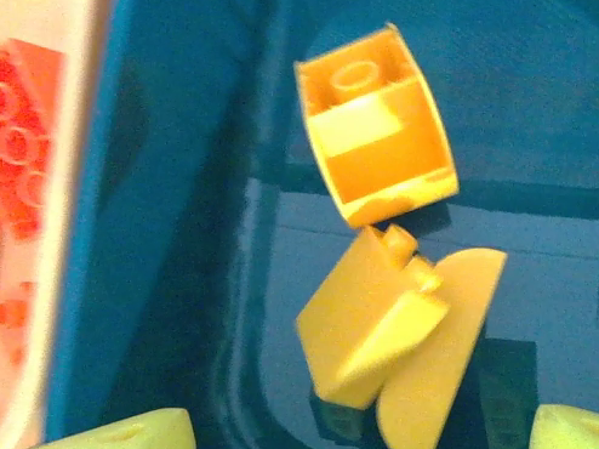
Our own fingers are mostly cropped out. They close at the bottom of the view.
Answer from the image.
The Euclidean distance from the gripper fingertips to the dark teal plastic tub located at 586,80 is 0.138m.
